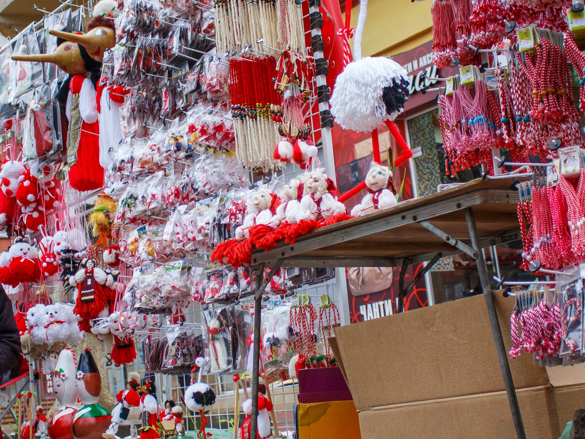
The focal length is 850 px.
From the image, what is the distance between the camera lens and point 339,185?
7623 millimetres

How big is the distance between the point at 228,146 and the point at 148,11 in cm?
85

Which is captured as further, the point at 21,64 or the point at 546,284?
the point at 21,64

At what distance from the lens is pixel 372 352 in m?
2.98

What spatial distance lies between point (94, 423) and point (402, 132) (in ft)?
11.5

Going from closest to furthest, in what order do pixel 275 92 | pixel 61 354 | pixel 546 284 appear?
pixel 546 284 → pixel 275 92 → pixel 61 354

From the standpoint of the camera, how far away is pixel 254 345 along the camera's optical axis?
10.6 ft

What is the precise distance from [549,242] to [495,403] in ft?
1.97

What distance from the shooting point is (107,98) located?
5.13 m

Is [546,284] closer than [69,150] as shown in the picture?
Yes

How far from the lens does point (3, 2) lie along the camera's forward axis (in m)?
11.5

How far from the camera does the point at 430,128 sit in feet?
22.6

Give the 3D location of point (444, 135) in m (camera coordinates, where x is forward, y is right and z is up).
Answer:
(2.81, 0.49, 0.27)

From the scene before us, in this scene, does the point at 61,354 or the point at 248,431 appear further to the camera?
the point at 61,354

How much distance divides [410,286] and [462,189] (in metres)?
1.33

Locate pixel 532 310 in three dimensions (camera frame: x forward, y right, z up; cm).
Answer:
(227, 63, -24)

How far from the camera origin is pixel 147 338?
471 centimetres

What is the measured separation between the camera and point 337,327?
310 centimetres

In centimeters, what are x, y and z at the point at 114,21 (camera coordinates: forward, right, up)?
(518, -110, 122)

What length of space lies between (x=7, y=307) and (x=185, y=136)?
1.45m

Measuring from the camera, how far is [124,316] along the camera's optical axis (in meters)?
4.61

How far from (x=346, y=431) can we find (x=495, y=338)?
1205 mm

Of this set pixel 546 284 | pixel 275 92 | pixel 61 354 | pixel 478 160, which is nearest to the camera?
pixel 546 284
